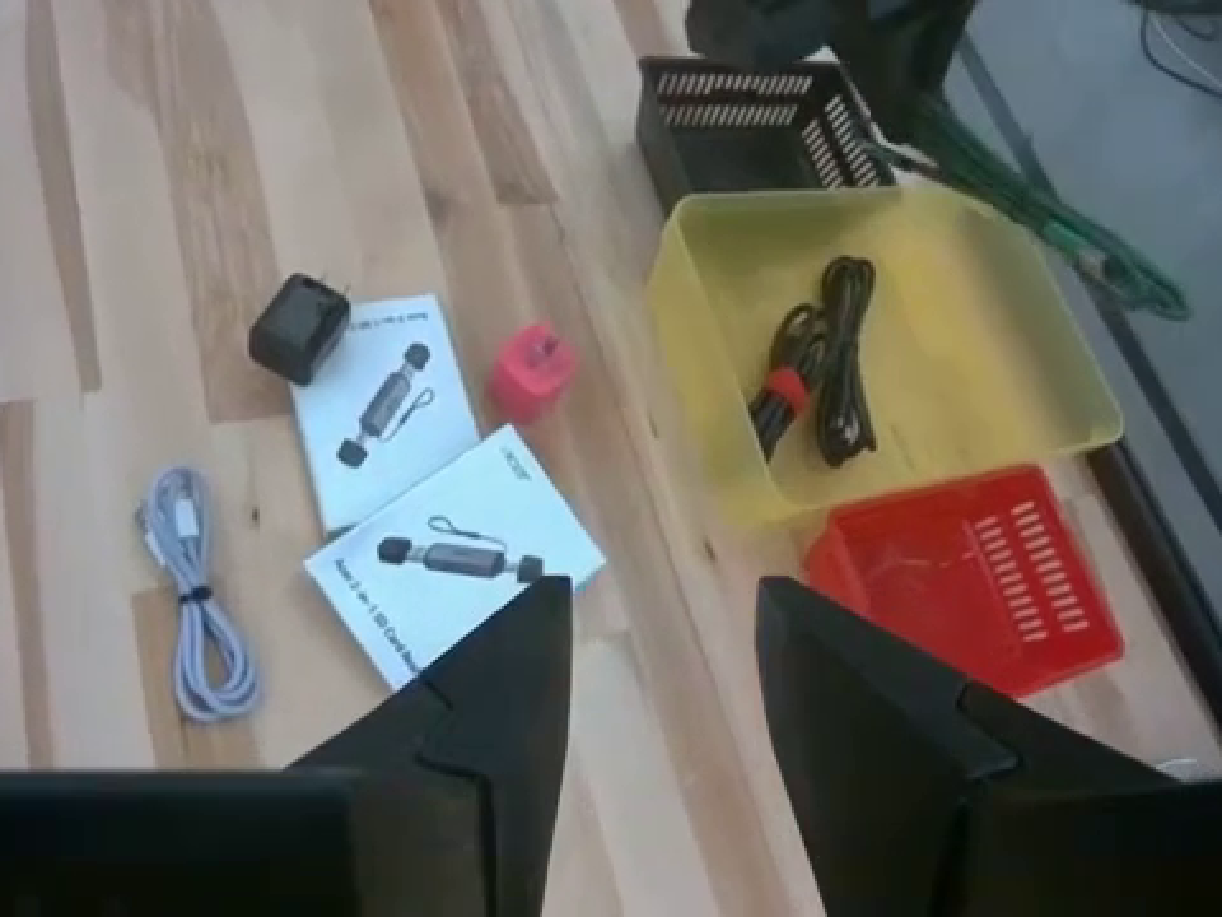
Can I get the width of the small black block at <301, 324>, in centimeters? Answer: 3.4 centimeters
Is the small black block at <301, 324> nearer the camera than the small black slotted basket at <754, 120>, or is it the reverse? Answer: the small black block
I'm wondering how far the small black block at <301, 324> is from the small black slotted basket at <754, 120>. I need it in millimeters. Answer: 356 millimeters
